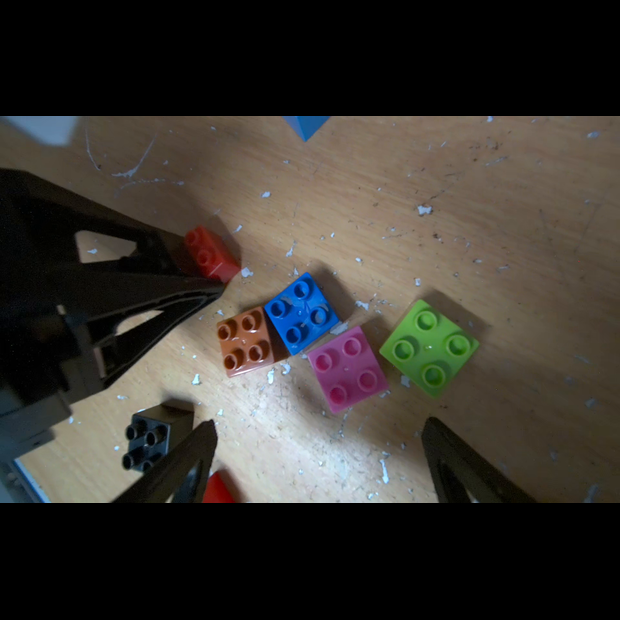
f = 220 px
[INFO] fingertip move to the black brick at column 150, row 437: 101mm left / 39mm down / 22mm forward
